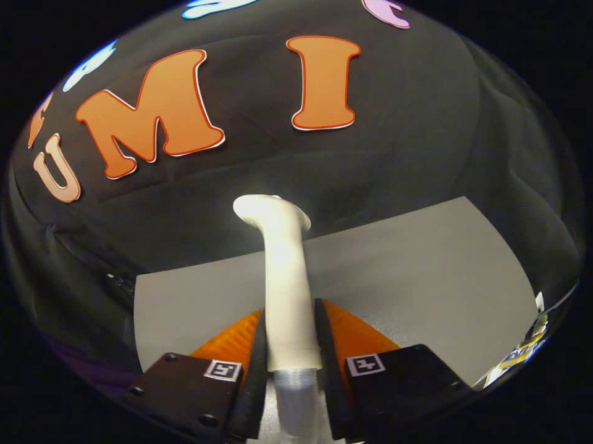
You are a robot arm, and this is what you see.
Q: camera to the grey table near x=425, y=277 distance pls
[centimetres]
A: Roughly 20.2 centimetres.
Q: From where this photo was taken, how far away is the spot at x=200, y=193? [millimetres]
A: Roughly 502 millimetres.
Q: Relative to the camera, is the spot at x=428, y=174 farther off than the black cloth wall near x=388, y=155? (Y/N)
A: Y.
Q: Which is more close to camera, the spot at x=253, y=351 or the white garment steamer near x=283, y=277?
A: The spot at x=253, y=351.
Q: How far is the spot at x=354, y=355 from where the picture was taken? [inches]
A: Roughly 2.9 inches.
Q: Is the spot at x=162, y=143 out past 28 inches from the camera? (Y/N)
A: N.
